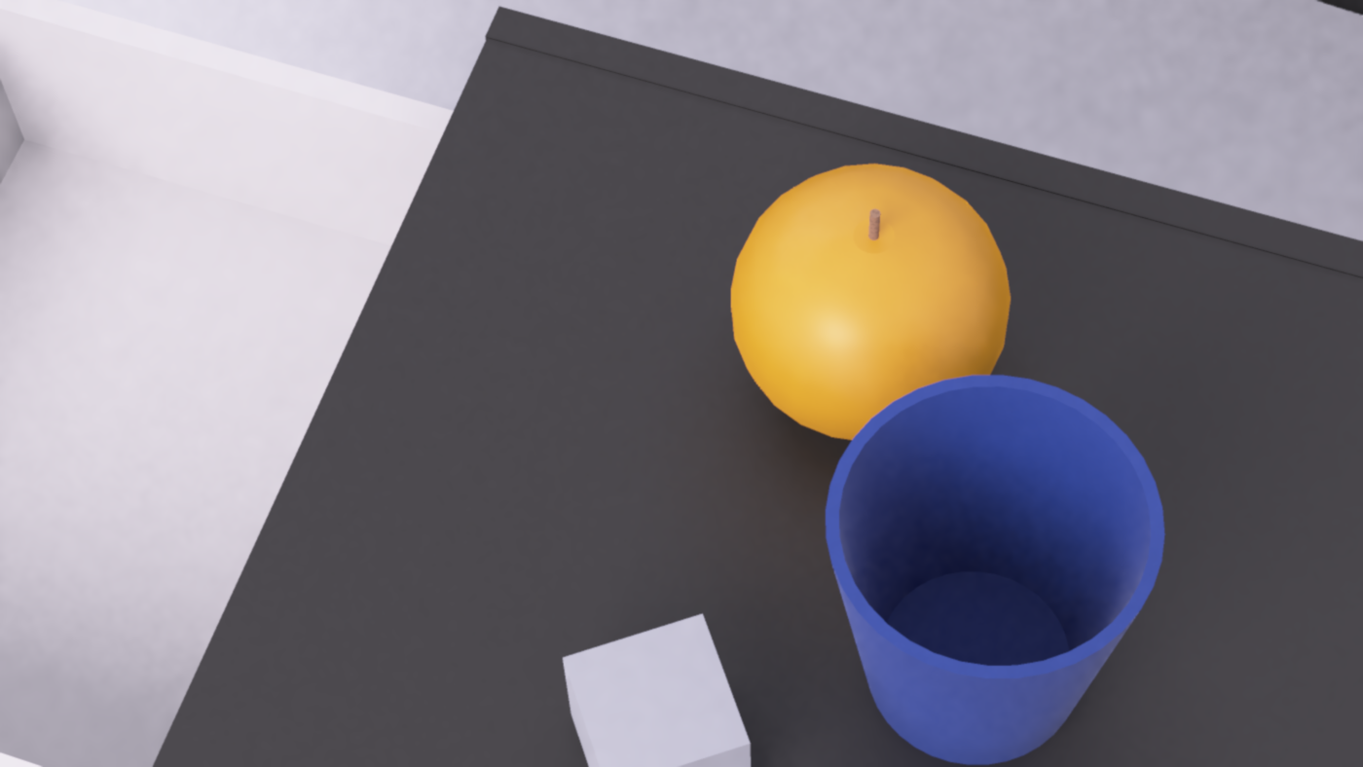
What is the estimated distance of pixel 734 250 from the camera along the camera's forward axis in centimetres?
78.6

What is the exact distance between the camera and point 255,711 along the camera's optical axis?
72.7 centimetres

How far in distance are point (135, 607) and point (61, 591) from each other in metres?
0.023

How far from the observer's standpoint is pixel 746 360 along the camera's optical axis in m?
0.735

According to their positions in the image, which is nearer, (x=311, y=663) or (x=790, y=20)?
(x=311, y=663)

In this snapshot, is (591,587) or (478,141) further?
(478,141)

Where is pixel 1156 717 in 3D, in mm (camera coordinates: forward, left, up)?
(720, -114, -81)

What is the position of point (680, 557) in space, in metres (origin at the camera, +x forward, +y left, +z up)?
(0.744, 0.000, -0.043)

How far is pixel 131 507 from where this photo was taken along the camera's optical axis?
87.1cm

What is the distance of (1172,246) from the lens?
0.783m

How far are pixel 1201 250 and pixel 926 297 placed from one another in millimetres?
108

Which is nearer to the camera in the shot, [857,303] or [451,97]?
[857,303]

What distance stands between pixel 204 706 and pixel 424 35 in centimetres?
54.6

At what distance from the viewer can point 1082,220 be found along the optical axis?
2.585 feet

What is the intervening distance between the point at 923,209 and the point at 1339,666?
0.492 ft

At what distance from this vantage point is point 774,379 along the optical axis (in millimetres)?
725

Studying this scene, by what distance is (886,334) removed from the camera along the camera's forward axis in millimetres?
708
